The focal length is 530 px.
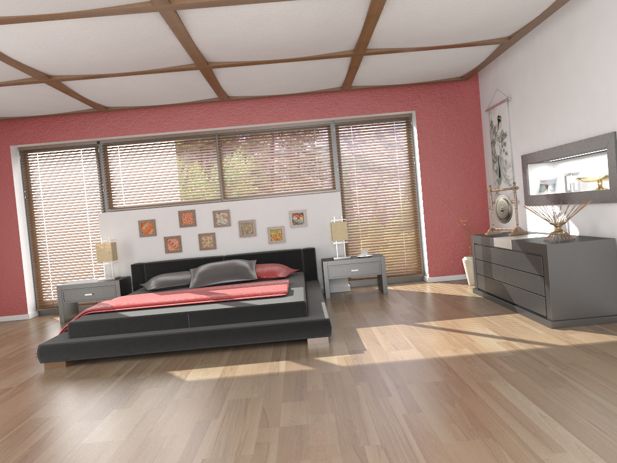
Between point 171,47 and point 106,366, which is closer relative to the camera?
point 106,366

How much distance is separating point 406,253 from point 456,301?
1596 millimetres

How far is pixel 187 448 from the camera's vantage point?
7.75 ft

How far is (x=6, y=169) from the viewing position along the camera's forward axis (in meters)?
6.42

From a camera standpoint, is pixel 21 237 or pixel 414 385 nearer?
pixel 414 385

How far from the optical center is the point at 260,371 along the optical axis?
344cm

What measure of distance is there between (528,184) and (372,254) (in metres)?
1.90

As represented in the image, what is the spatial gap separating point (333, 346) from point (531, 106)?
310 centimetres

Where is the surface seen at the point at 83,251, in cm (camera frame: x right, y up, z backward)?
(-281, -25, -667)

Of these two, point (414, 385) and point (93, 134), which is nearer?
point (414, 385)

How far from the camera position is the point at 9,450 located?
2.52 metres

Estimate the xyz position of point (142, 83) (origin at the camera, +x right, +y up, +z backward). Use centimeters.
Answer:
(-157, 140, -506)

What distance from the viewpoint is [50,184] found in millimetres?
6627

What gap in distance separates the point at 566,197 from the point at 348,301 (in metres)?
2.35

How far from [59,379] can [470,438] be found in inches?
110

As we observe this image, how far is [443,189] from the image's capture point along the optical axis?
6.52 meters

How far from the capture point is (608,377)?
109 inches

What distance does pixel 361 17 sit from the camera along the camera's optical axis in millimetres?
3898

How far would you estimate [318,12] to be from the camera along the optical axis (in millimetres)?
3685

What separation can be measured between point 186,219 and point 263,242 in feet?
3.13

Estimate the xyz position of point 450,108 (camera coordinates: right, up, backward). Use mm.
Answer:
(1724, 1489, -6491)

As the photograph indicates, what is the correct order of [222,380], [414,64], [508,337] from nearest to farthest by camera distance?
[222,380] < [508,337] < [414,64]

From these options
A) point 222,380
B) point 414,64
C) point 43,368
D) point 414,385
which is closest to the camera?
point 414,385
